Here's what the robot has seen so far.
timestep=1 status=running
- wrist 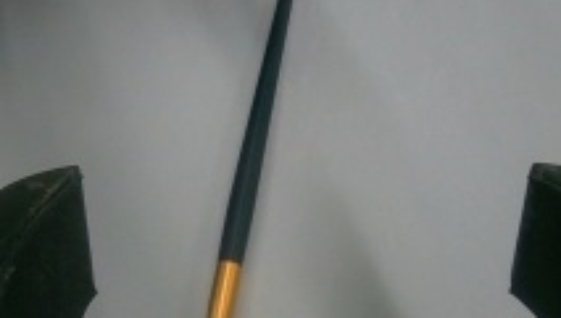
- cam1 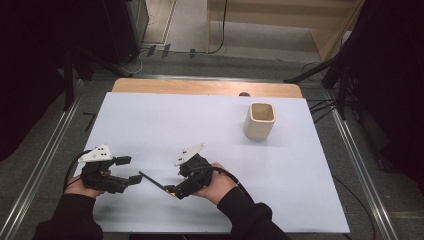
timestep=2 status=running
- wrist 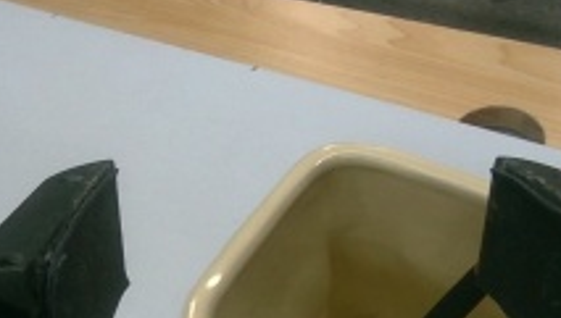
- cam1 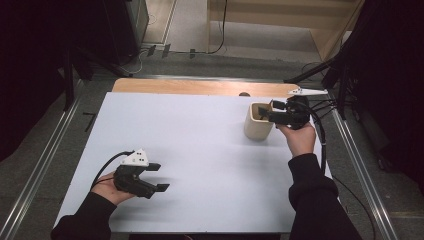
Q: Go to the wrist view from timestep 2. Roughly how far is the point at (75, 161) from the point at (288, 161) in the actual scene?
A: 13.4 centimetres
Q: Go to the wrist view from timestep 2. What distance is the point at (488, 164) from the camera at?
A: 29.6 centimetres
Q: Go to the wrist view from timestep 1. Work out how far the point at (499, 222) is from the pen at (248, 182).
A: 7.4 centimetres
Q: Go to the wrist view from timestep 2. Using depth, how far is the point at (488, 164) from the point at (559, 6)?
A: 136.3 centimetres
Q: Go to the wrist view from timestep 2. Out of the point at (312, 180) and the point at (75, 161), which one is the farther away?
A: the point at (75, 161)
